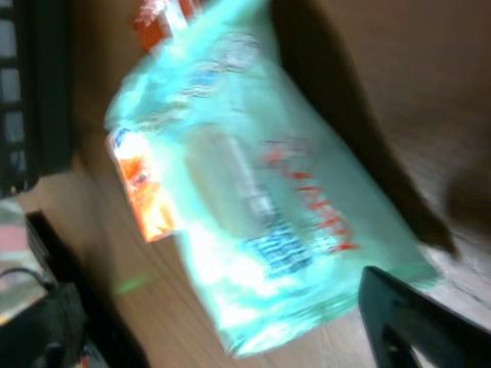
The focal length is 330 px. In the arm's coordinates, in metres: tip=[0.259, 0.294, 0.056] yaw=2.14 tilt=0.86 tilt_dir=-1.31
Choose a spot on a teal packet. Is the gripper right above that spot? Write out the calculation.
Teal packet: at (264, 194)
Going straight down, the gripper lands at: (253, 282)
Gap right in the image ≈ -0.003 m
Gap up in the image ≈ 0.028 m
Image right, in the arm's axes = (cos(yaw), sin(yaw)) = (cos(2.14), sin(2.14)) = (-0.539, 0.842)
Image up, in the arm's axes = (-sin(yaw), cos(yaw)) = (-0.842, -0.539)
Move = gap right × image right + gap up × image up = -0.003 × (-0.539, 0.842) + 0.028 × (-0.842, -0.539) = (-0.022, -0.018) m
New position = tip + move = (0.259, 0.294) + (-0.022, -0.018) = (0.237, 0.276) m
Distance to move = √((-0.022)² + (-0.018)²) = 0.028 m
Lined up (within 0.02 m)? 0.028 ≥ 0.02, so no
